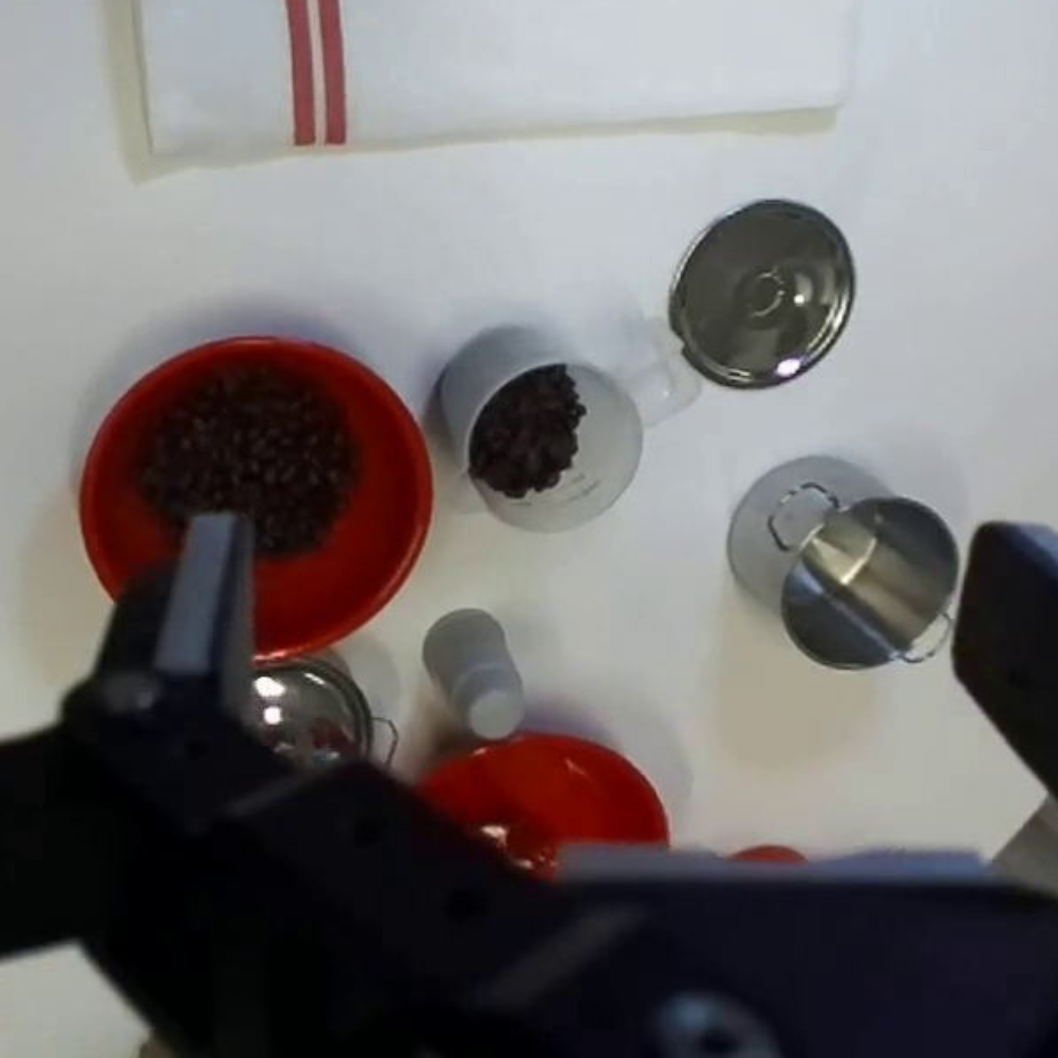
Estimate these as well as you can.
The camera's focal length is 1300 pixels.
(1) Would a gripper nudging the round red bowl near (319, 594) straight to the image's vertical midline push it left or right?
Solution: right
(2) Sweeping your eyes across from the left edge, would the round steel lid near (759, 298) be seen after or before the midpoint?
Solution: after
